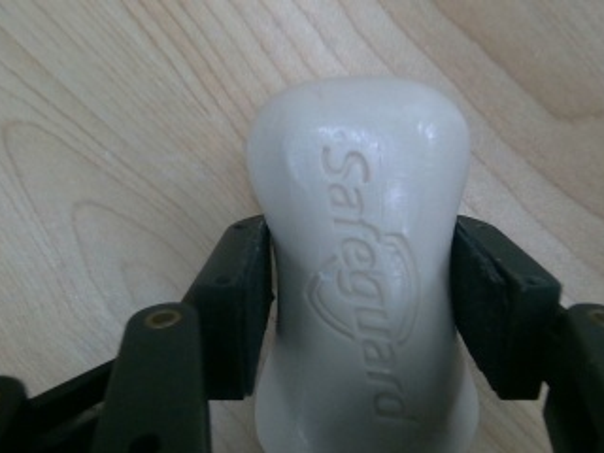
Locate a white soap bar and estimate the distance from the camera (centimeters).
(x=361, y=246), 7 cm

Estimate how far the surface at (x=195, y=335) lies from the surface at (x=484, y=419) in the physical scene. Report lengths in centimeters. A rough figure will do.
9 cm

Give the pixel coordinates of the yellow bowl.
Yellow bowl not visible

